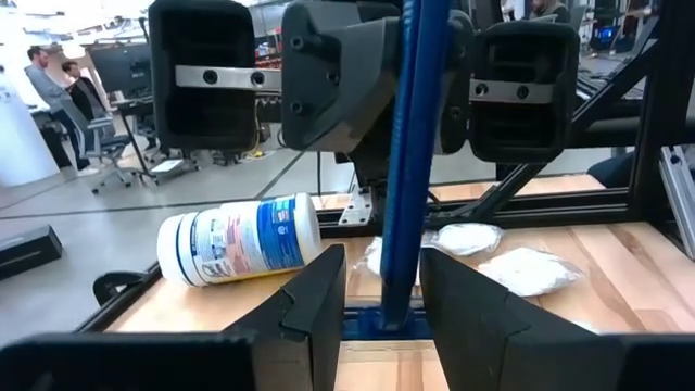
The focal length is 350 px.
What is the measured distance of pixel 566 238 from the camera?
0.477 metres

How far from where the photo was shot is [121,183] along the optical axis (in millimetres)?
4177

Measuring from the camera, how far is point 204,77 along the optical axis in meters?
0.154

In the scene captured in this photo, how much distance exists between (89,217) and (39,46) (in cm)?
217.1

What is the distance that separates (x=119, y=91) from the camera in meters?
3.711

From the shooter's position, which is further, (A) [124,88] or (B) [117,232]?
(A) [124,88]

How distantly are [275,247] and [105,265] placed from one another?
101.11 inches

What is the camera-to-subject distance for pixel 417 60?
83 mm

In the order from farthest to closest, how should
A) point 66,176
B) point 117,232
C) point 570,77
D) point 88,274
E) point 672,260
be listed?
1. point 66,176
2. point 117,232
3. point 88,274
4. point 672,260
5. point 570,77

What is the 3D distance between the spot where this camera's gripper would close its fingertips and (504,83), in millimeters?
104

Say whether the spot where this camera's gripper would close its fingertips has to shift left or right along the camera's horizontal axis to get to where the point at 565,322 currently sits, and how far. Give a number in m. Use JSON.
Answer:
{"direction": "right", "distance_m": 0.028}

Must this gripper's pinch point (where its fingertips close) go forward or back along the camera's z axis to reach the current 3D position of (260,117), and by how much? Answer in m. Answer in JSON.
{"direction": "forward", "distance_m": 0.062}

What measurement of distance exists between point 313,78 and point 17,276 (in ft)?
11.077

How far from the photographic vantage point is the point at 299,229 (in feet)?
1.530

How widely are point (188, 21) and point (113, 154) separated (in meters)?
4.661

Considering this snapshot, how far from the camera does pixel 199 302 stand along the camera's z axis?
1.585 ft

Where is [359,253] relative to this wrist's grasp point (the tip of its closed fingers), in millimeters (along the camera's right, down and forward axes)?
(4, 63, 419)

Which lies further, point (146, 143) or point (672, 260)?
point (146, 143)

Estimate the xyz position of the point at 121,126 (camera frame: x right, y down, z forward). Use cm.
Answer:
(-258.8, -81.4, 393.0)

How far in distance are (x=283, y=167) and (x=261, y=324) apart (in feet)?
12.358

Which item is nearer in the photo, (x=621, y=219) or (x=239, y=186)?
(x=621, y=219)

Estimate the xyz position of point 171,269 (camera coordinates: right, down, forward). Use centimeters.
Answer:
(-24.2, 9.6, 47.2)

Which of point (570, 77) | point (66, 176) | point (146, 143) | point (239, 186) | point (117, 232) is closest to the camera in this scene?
point (570, 77)

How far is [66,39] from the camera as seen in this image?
12.997 feet

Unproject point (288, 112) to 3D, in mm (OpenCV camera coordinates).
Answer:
(-25, -35, 141)

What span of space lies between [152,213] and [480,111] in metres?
3.559

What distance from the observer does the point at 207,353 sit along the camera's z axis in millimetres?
36
